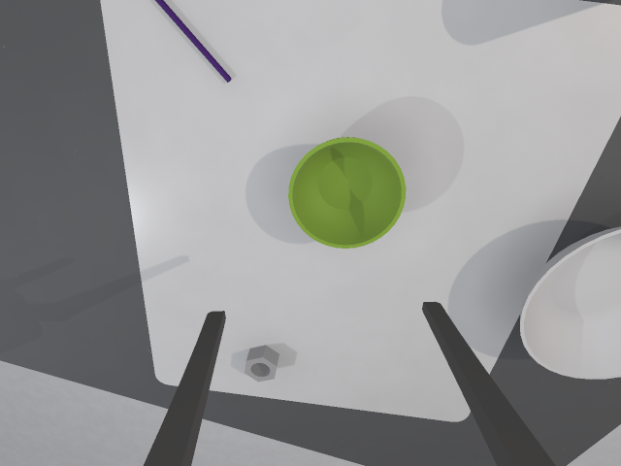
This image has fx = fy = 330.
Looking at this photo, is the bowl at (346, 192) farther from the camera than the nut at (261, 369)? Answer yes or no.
No
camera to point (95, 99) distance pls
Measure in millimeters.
245 mm.
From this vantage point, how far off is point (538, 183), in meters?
Roughly 0.252 m from the viewpoint.
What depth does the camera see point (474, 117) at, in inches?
Maybe 9.2 in.
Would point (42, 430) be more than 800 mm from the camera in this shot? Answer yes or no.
Yes
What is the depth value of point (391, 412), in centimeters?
Maybe 37.9 cm.
